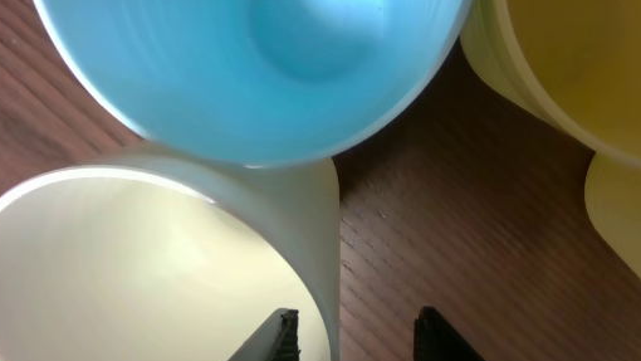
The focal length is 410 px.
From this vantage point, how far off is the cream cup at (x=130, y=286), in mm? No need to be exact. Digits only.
131
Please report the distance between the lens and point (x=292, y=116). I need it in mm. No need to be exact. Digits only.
111
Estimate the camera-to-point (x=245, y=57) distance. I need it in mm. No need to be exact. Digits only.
141
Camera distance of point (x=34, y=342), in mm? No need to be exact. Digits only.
101
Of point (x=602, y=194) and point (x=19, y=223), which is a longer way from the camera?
point (x=602, y=194)
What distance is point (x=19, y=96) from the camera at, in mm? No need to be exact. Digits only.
169
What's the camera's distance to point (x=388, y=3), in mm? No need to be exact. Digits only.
138
